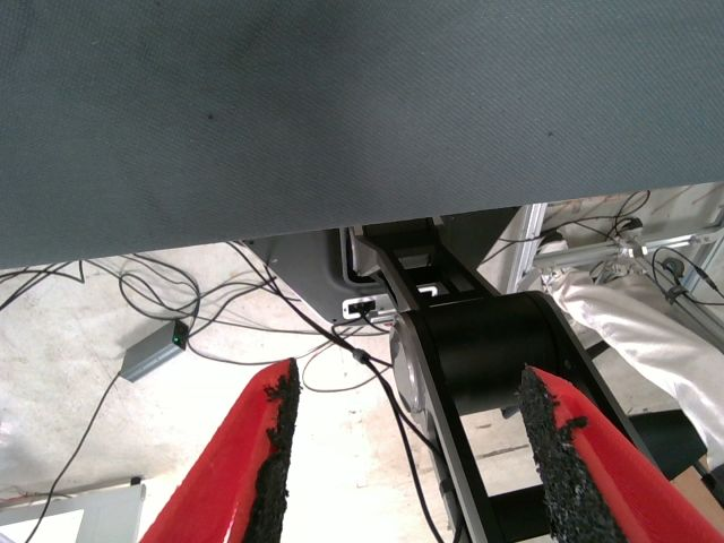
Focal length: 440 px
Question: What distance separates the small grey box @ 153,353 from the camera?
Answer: around 130.9 cm

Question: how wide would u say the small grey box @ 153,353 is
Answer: around 9.0 cm

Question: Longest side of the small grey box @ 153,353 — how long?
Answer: around 24.1 cm

